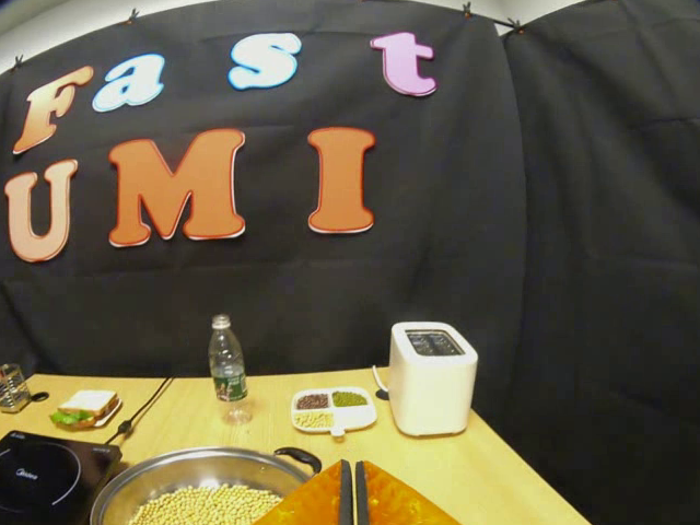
Distance to the sandwich plate at x=88, y=409 exceeds distance to the wide steel pot at x=194, y=504 by how much? (in centimetres) A rough figure will do. Leave out the unit.
Answer: 17
Distance from the white toaster at x=432, y=378 to the sandwich plate at x=88, y=409? (in centimetres) A rough figure will do. Leave out the unit.
Answer: 63
How far is the wooden bench at x=512, y=500 from me, looking through this camera? (in centimetres) A rough figure will do. Leave out the unit.
Answer: 31
what's the real distance the wooden bench at x=512, y=500 to the wide steel pot at x=194, y=504
(in centimetres) A rough figure will do. Leave out the unit.
Answer: 41
Roughly how far is the surface at x=139, y=117 from the surface at x=475, y=248 in the actual scene? (in centimetres) A rough figure will do. Leave out the unit.
Answer: 98
Work out how far the white toaster at x=432, y=378 is from the camera's viewpoint. (in centimetres) A rough figure will do. Leave out the unit.
Answer: 47
